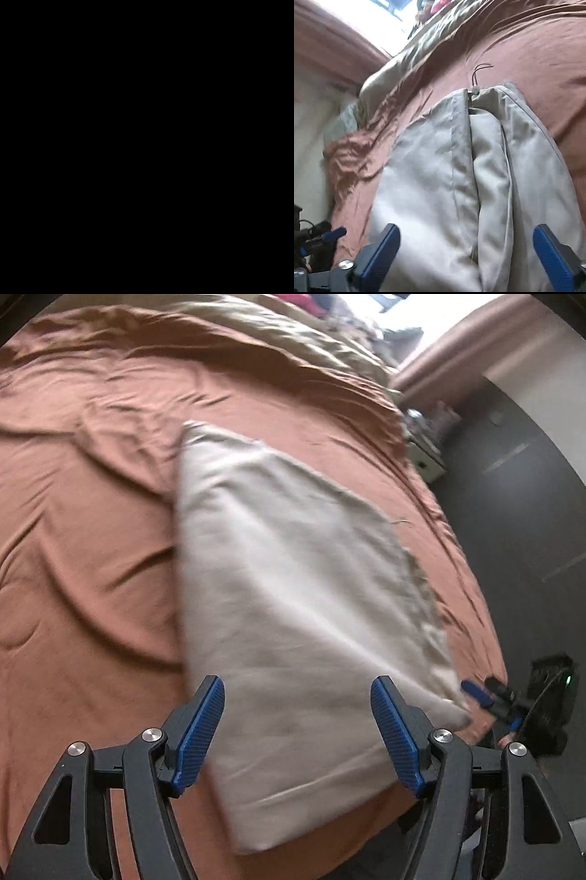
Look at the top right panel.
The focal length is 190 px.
point column 320, row 207 observed depth ... 1069 millimetres
Distance (point column 357, row 273, point column 570, row 159) ... 209 millimetres
depth to point column 570, row 159 ... 170 millimetres
shallower of point column 326, row 203 and point column 577, row 148 ... point column 577, row 148
